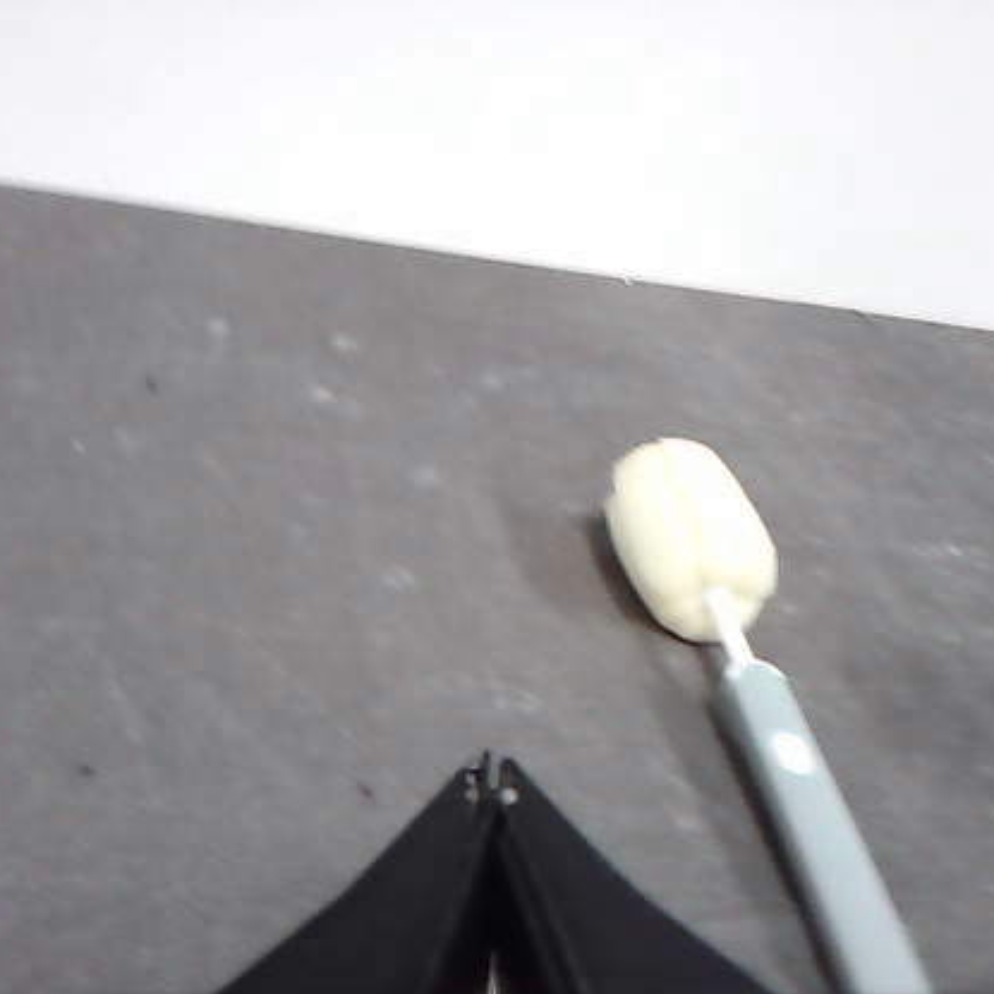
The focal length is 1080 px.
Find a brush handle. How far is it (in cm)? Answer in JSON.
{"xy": [863, 932], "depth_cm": 27.4}
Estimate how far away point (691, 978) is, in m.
0.082
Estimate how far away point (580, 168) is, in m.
0.736
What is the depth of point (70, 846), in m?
0.263
